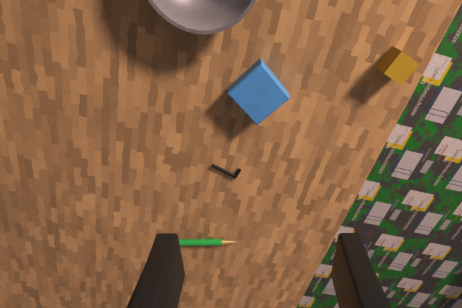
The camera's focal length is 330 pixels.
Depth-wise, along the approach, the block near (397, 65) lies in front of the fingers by 23.1 cm.
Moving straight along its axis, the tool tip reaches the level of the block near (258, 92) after 22.7 cm.
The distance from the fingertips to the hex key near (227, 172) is 27.1 cm.
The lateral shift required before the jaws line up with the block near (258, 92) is 0.2 cm to the right.
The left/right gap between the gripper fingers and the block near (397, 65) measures 13.5 cm to the right.
